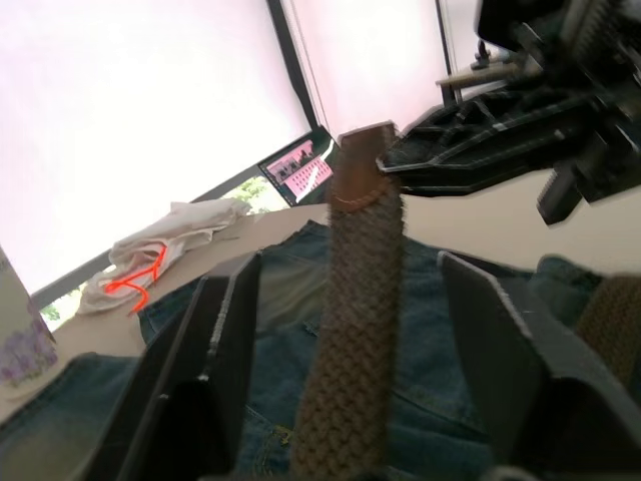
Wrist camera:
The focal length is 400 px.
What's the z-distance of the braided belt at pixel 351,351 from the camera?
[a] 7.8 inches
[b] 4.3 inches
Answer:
b
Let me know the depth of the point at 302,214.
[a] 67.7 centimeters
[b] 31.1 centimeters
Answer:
a
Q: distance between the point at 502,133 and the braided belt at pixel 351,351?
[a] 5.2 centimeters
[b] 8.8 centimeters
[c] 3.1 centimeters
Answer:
b
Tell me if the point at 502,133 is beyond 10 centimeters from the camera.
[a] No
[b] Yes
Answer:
b
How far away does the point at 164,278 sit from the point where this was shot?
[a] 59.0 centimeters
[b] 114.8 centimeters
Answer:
a
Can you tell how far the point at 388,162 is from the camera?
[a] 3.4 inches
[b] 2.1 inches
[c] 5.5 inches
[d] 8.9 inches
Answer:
c
